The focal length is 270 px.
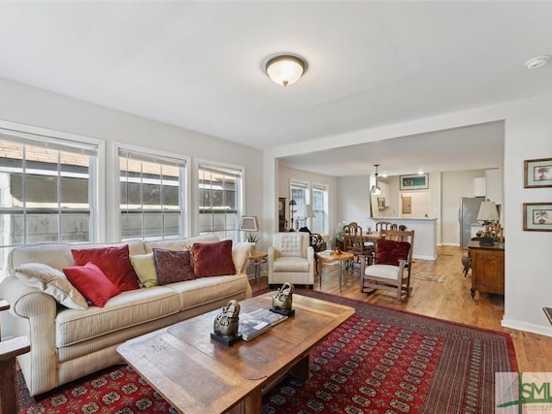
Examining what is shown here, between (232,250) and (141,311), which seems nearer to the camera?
(141,311)

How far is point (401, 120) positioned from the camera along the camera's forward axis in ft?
11.6

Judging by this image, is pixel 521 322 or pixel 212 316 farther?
pixel 521 322

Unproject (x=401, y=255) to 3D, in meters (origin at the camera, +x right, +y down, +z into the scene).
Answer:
(1.90, 0.73, 3.95)

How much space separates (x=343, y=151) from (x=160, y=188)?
3282mm

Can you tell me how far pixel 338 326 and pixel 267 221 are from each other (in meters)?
3.52

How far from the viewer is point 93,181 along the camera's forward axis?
3220 millimetres

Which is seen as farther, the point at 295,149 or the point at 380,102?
the point at 295,149

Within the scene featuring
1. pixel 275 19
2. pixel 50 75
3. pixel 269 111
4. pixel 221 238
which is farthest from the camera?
pixel 221 238

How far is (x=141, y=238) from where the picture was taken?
142 inches

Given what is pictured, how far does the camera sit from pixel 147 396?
1.85 meters

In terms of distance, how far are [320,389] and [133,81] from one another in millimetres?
3105

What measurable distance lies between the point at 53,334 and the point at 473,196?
10.1 meters

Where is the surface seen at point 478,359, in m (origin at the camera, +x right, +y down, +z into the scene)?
(1.73, 1.30, 2.21)

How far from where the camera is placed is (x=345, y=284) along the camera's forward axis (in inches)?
180

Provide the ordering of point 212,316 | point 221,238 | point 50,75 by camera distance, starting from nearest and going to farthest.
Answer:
point 212,316 < point 50,75 < point 221,238

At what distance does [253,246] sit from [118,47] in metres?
2.93

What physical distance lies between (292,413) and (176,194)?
3214 mm

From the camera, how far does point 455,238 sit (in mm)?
8653

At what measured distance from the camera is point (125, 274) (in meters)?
2.72

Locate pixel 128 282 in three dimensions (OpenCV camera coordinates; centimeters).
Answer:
(-147, 76, 271)

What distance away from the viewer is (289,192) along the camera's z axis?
6.94 m

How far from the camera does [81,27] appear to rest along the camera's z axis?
73.0 inches
